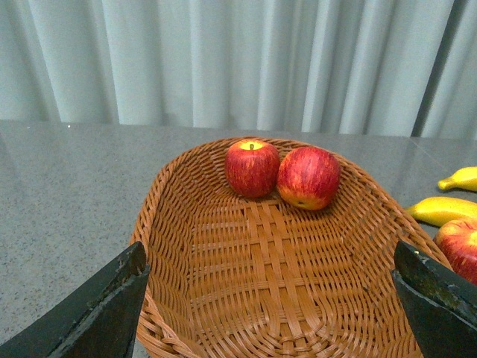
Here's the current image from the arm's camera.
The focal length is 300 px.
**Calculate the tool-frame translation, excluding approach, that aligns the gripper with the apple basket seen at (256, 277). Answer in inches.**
Right 0.2 inches, down 5.5 inches

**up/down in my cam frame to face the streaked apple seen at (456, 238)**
Down

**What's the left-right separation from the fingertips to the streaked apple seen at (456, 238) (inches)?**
Right 7.2 inches

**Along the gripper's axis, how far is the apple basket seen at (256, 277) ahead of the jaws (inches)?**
4.3 inches

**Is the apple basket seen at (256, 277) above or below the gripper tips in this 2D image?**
Below

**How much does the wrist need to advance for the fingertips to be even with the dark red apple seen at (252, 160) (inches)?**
8.8 inches

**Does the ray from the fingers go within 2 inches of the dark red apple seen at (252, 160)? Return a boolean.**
False

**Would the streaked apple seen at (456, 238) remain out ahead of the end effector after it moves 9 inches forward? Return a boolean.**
False

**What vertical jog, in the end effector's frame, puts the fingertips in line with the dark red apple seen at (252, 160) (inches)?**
Down 3.1 inches

